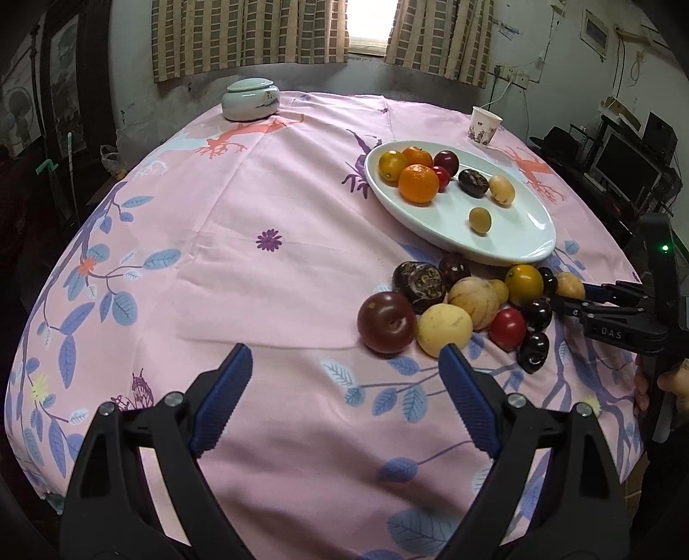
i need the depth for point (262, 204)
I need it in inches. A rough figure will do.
about 11 inches

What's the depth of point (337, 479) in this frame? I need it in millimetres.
about 112 millimetres

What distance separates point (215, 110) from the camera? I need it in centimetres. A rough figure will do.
about 52 centimetres

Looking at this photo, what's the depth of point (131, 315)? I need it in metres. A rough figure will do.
about 0.16 metres

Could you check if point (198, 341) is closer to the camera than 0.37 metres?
yes

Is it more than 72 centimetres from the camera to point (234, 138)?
no

